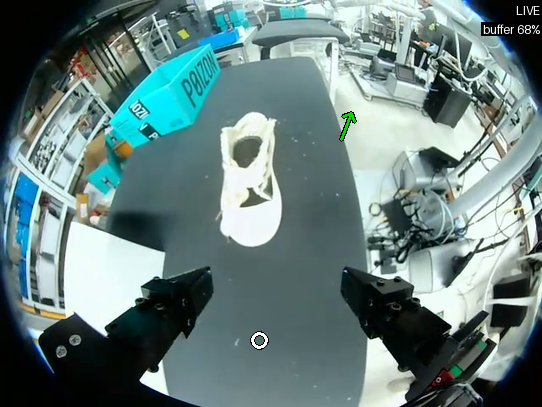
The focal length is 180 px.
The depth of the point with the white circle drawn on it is 22.4 cm.
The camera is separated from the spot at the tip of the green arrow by 134.6 cm.
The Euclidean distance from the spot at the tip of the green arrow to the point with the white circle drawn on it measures 169.4 cm.
